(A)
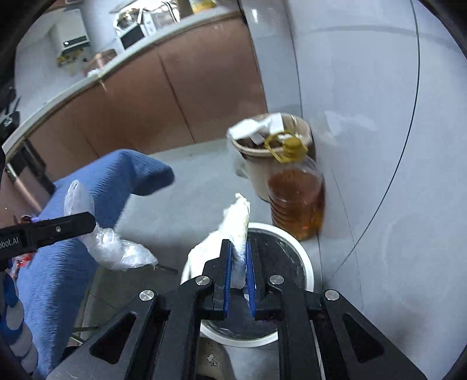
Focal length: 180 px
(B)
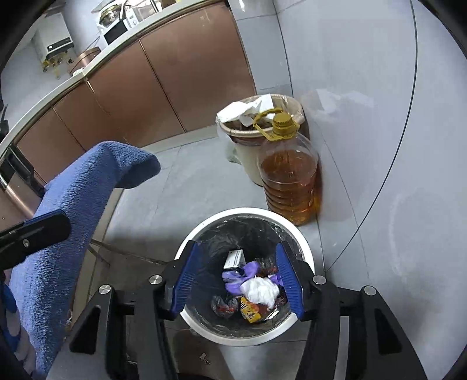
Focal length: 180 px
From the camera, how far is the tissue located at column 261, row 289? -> ~12.6 inches
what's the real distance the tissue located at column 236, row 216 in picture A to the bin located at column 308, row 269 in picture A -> ~8.6 inches
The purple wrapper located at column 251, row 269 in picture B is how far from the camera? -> ~14.9 inches
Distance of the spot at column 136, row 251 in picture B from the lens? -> ~26.8 inches
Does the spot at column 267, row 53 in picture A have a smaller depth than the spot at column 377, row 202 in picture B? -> nope
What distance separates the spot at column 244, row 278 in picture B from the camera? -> ~14.4 inches
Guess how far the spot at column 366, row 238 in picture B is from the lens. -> ~7.2 inches
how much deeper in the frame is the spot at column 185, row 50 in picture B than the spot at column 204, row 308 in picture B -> ~11.4 inches
